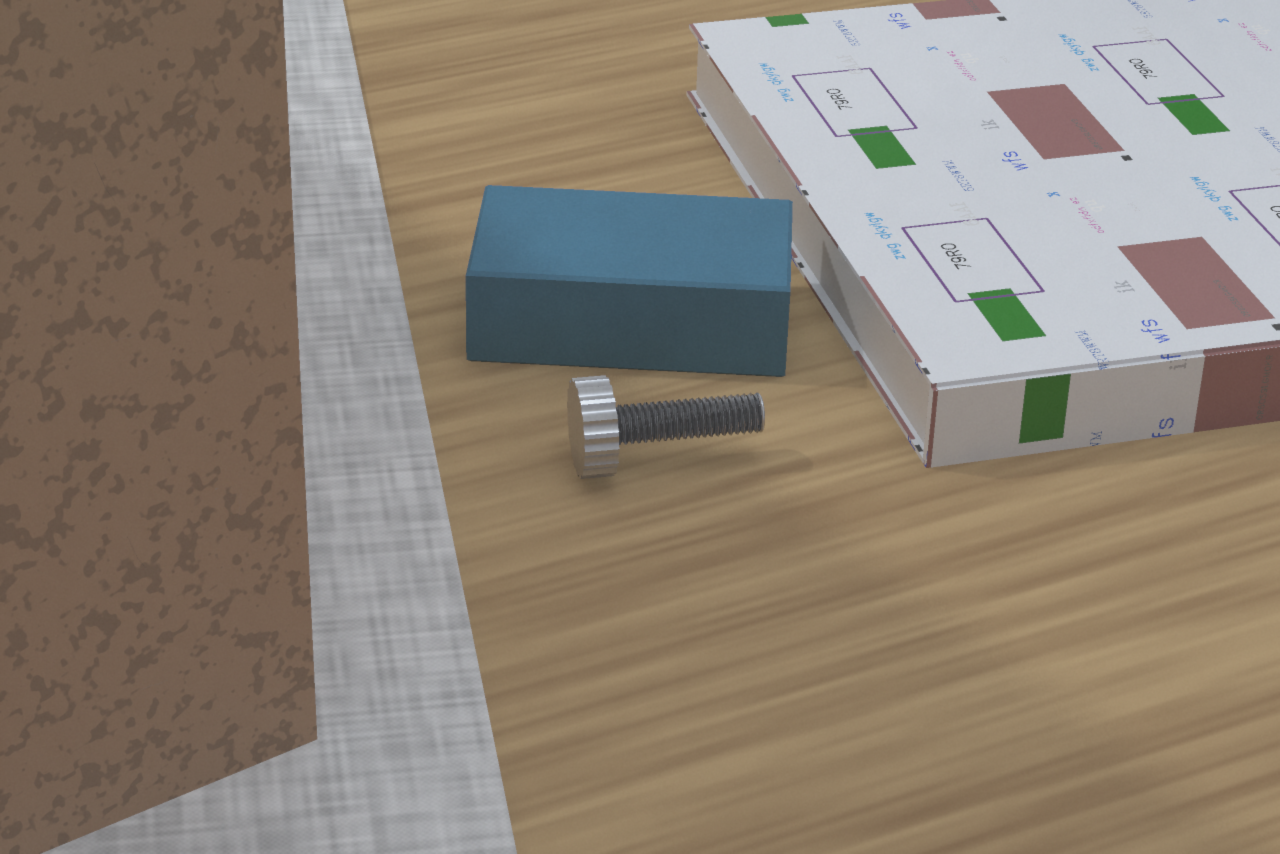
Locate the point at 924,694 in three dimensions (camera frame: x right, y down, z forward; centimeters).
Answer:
(4.9, 4.6, 48.9)

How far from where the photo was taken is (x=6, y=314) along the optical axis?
396 mm

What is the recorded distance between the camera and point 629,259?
0.571 m

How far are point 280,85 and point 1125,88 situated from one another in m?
0.294

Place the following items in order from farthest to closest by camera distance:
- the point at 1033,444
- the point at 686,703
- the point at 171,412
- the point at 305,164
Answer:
the point at 305,164 > the point at 1033,444 > the point at 686,703 > the point at 171,412

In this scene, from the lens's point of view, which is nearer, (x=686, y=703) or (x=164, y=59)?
(x=164, y=59)

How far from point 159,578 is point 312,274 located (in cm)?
17.6

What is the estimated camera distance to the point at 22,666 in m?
0.426

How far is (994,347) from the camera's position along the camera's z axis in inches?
21.68

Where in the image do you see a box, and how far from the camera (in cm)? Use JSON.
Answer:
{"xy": [630, 281], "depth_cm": 56.5}

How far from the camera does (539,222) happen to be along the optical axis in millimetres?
583

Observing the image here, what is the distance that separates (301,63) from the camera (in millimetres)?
688

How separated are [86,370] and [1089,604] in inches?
7.68

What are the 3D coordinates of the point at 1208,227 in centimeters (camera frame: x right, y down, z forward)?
(11.9, -4.2, 59.4)

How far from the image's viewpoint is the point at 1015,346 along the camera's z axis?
551mm

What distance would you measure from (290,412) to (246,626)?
0.038m

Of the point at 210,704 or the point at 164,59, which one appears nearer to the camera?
the point at 164,59

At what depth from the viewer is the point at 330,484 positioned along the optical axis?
1.755 feet
